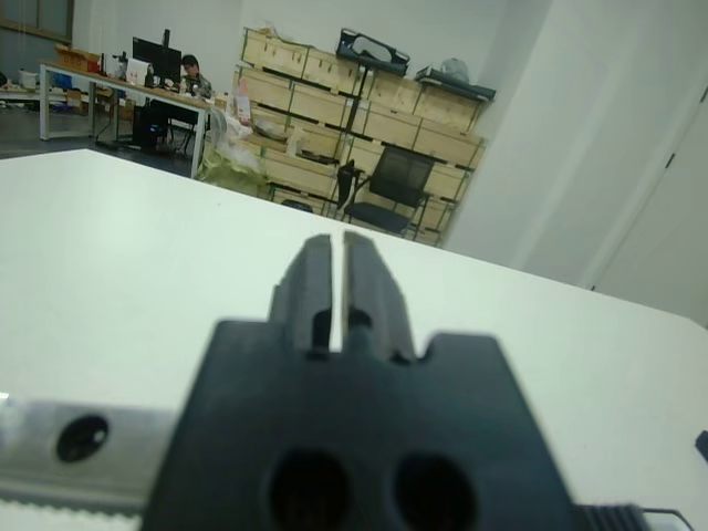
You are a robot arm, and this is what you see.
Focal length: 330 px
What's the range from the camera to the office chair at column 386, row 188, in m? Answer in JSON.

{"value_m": 2.50}

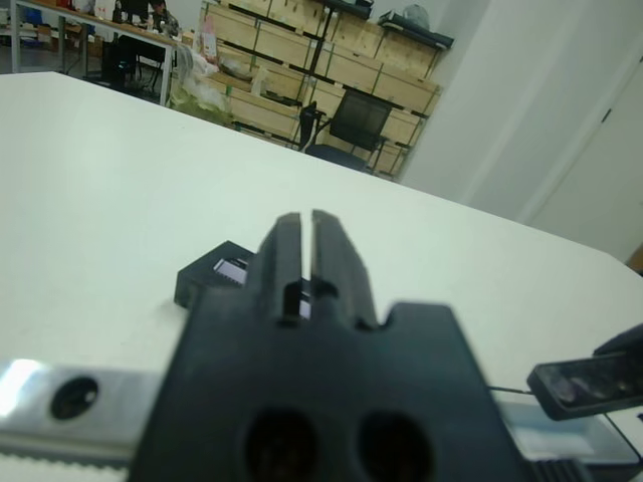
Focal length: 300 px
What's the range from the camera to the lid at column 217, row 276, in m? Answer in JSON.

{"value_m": 0.18}

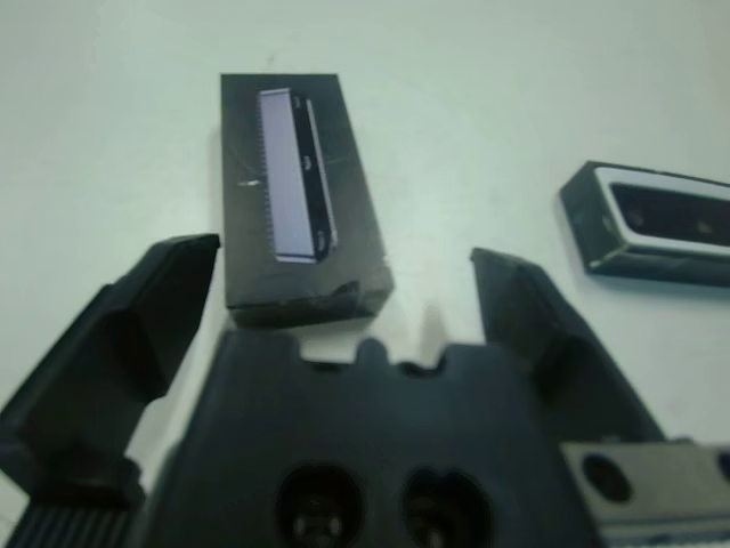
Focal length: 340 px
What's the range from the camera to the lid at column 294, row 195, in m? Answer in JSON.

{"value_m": 0.12}

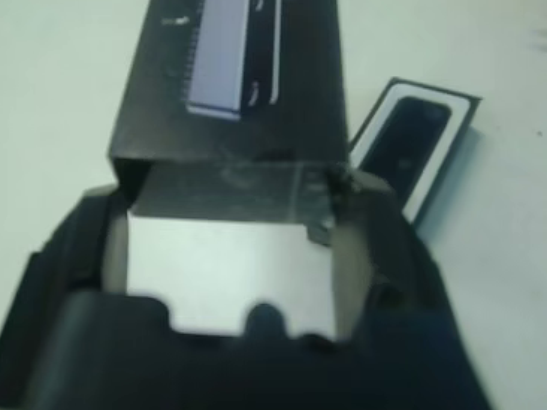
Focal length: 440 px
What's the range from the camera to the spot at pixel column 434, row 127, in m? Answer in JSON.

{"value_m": 0.24}

